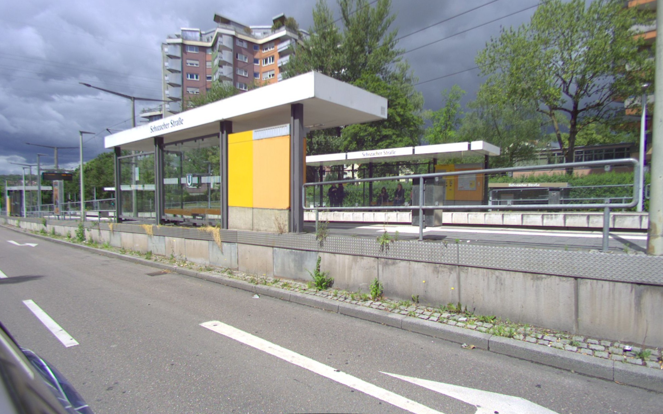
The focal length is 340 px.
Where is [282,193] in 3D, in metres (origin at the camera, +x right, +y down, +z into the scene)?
(-0.81, -0.23, 6.46)

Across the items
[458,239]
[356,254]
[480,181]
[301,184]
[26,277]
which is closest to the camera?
[458,239]

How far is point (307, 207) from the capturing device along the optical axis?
6161mm

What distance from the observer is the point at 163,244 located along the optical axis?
984 centimetres

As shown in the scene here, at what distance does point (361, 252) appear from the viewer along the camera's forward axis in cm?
520

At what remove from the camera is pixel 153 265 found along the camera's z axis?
8919mm

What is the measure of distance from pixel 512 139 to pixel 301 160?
3218 centimetres

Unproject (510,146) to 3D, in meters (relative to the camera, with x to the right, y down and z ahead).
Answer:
(18.57, -5.78, 34.72)

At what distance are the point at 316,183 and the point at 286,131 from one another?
1.15m

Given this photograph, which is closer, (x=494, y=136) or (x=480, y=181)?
(x=480, y=181)

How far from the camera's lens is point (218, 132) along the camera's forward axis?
30.8 feet

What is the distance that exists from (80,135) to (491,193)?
18338 millimetres

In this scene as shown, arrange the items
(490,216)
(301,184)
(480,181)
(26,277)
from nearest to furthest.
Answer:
1. (301,184)
2. (26,277)
3. (490,216)
4. (480,181)

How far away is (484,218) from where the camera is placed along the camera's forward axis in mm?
12423

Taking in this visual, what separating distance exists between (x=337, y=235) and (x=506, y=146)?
3046cm

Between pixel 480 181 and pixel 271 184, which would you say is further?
pixel 480 181

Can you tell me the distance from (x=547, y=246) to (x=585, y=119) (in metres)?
27.2

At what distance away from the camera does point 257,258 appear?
6910 millimetres

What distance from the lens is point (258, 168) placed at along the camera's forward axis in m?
6.94

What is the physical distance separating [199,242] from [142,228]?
3534 millimetres

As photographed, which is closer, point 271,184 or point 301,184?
point 301,184

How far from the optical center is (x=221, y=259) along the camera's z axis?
781 centimetres

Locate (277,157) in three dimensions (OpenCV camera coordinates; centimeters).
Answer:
(-93, -89, 658)
